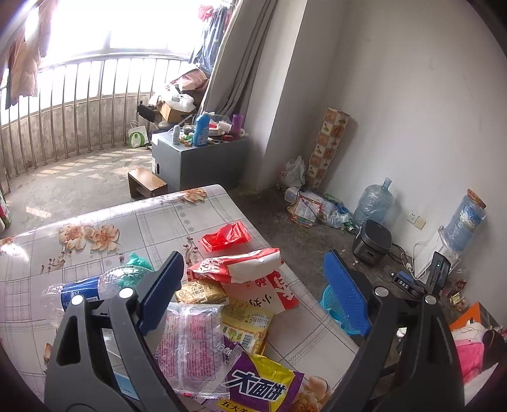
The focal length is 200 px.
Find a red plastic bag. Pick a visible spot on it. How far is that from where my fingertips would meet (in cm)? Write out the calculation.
Where the fingertips would meet: at (255, 252), depth ≈ 13.1 cm
Red plastic bag: at (225, 236), depth ≈ 38.7 cm
Ahead = object depth - fingertip depth = 38.7 - 13.1 = 25.6 cm
Right of the fingertips ≈ -6.0 cm
Down from the fingertips ≈ 3.5 cm
Total distance = √(ahead² + right² + down²) = √(25.6² + (-6.0)² + 3.5²) = 26.5 cm
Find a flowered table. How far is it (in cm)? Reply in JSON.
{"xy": [94, 222], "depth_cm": 32.4}
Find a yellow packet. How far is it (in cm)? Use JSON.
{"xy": [247, 319], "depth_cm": 25.5}
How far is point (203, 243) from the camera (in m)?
0.359
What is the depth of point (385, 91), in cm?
111.6
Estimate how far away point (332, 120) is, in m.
1.308
